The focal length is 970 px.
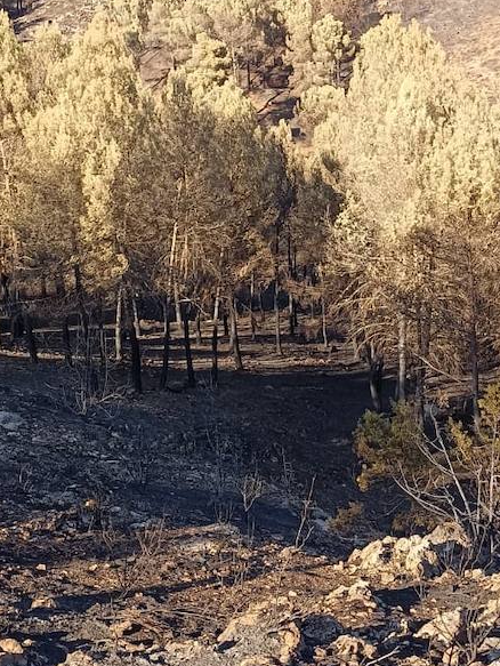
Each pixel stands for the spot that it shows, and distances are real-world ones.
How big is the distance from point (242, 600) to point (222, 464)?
1216cm

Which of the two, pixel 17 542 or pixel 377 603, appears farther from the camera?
pixel 17 542

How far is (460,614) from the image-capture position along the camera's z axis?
33.3 feet

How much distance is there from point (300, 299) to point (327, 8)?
112 ft

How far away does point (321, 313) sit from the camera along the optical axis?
51.9 m

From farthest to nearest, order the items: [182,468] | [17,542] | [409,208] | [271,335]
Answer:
[271,335] > [409,208] > [182,468] > [17,542]

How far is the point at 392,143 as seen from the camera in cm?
2978

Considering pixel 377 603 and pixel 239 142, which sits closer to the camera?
pixel 377 603

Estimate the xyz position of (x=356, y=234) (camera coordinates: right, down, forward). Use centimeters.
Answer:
(325, -304, 2946)

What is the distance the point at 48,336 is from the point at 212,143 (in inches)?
678

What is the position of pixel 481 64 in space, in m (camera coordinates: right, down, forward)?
(15.69, -18.28, 64.83)

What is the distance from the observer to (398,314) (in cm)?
2824

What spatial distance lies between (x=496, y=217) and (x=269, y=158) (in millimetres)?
19391

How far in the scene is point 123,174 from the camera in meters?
31.1

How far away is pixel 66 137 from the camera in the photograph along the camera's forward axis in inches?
1239

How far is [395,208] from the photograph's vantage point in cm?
2817

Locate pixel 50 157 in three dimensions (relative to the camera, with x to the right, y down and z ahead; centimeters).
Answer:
(-654, -581, 3139)

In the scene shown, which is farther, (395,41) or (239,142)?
(395,41)

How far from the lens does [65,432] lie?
74.2 ft

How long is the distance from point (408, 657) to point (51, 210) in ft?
78.5

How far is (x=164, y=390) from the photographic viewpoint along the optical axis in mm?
34807

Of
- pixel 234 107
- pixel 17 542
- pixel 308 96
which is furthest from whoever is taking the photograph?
pixel 308 96

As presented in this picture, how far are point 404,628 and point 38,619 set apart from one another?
381 centimetres
